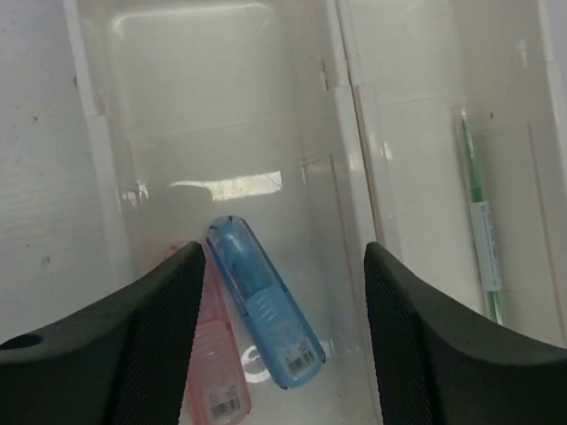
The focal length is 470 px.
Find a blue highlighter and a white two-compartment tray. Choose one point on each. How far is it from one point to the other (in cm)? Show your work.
Blue highlighter: pixel (291, 351), depth ≈ 21.5 cm
White two-compartment tray: pixel (256, 81), depth ≈ 22.5 cm
Gap in the image plane ≈ 12.8 cm
Depth gap = 22.5 − 21.5 = 1.0 cm
Distance = √(gap in the image plane² + depth gap²) = √(12.8² + 1.0²) = 12.8 cm
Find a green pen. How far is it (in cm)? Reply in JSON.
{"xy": [483, 233], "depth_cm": 24.9}
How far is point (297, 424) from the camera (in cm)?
22.7
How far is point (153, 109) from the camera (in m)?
0.212
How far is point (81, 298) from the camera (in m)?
0.208
